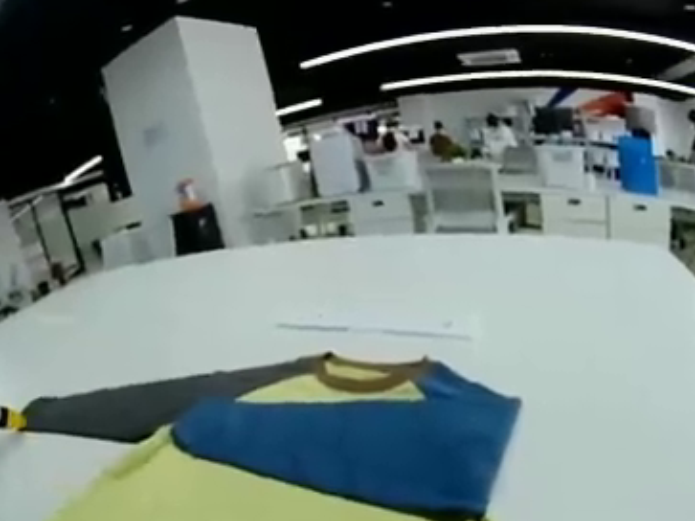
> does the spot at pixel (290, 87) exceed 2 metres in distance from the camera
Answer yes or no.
yes
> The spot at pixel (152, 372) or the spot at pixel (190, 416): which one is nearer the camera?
the spot at pixel (190, 416)
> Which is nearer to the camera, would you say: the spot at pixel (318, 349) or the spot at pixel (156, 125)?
the spot at pixel (318, 349)
